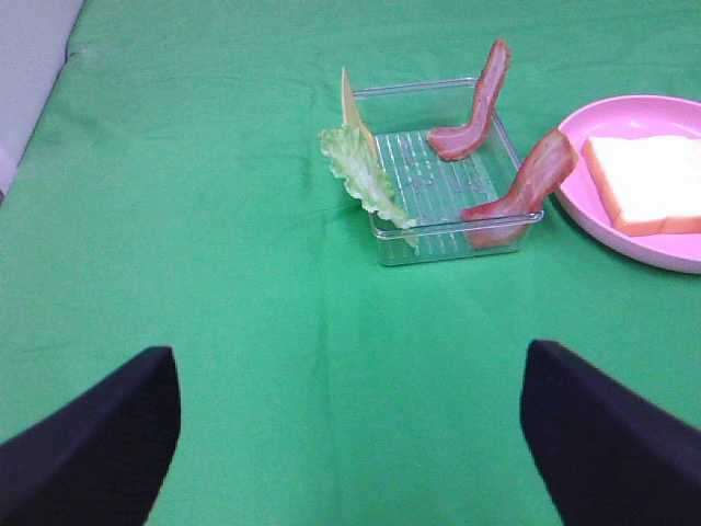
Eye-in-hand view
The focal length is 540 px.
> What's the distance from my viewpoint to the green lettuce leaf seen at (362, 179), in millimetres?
427 millimetres.
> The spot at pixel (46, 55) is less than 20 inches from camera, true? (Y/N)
N.
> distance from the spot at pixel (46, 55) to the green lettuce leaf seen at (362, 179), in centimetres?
45.5 centimetres.
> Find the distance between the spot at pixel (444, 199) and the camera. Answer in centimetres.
49.6 centimetres.
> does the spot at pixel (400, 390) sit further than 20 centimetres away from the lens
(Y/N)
Y.
